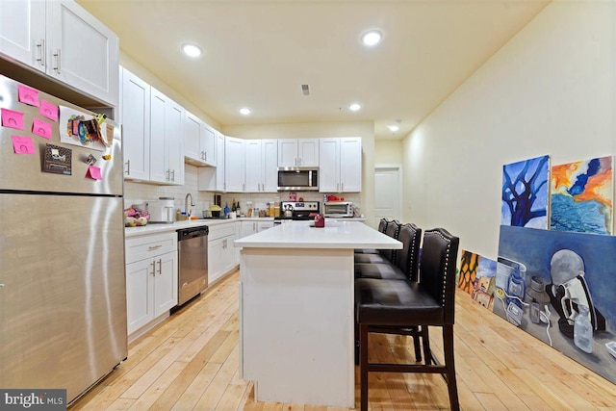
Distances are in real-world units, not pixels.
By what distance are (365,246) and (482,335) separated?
5.72ft

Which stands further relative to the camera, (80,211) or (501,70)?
(501,70)

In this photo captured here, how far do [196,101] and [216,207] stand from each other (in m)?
1.69

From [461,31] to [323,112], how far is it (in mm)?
2348

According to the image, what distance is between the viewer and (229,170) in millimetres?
4566

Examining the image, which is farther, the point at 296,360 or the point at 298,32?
the point at 298,32

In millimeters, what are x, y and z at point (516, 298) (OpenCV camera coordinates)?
(1905, 854, 2297)

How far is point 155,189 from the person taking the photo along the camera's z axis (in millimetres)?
3107

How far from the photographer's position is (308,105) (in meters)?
4.09

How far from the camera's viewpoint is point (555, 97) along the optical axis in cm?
204

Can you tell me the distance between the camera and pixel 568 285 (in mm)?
1840

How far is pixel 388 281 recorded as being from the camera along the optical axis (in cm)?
161

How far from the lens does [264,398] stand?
1411 mm

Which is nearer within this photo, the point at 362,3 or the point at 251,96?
the point at 362,3

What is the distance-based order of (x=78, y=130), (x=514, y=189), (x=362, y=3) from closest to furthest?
(x=78, y=130) < (x=362, y=3) < (x=514, y=189)

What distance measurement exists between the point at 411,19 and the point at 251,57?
5.29 feet

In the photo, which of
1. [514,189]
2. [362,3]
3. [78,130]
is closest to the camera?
[78,130]

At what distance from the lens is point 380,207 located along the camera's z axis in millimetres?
6531

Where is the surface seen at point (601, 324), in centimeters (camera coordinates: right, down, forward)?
(190, 77, 163)

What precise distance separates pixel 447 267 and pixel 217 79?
130 inches

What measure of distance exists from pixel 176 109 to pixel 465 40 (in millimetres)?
3255

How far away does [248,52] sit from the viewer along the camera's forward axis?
2650mm

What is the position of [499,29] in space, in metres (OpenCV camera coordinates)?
(1.78, -1.64, 2.34)
